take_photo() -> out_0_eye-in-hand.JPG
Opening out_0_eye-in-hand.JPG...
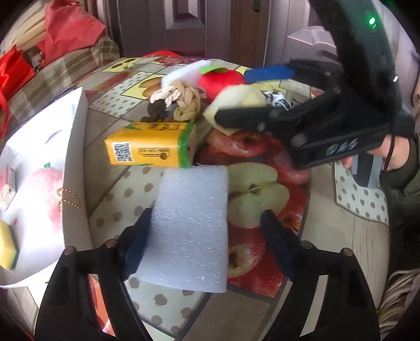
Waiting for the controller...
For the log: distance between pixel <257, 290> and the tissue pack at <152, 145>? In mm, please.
127 mm
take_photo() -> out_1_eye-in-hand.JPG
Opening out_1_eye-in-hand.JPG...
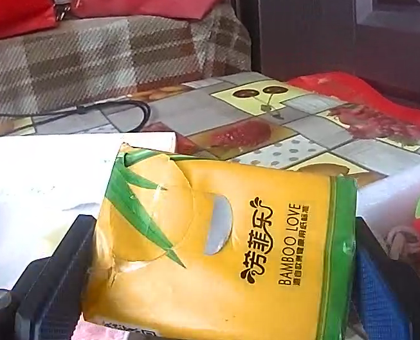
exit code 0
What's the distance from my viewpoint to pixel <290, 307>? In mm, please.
89 mm
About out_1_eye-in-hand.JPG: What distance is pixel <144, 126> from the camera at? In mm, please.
508 mm
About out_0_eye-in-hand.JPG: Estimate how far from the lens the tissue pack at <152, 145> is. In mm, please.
111 mm
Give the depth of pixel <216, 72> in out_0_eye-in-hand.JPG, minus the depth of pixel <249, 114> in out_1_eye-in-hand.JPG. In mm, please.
-332 mm
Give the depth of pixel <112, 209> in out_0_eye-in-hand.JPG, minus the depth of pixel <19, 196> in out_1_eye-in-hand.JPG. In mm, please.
-221 mm
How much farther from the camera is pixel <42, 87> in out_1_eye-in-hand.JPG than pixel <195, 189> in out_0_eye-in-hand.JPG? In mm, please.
548 mm
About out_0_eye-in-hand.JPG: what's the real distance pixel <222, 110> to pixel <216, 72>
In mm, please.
101 mm
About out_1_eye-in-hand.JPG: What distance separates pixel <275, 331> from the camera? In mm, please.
87 mm
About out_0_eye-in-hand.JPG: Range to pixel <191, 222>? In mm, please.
93 mm
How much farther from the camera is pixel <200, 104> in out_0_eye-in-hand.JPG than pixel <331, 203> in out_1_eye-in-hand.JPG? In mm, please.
55 mm
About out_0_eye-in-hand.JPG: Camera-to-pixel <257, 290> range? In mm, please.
85 mm
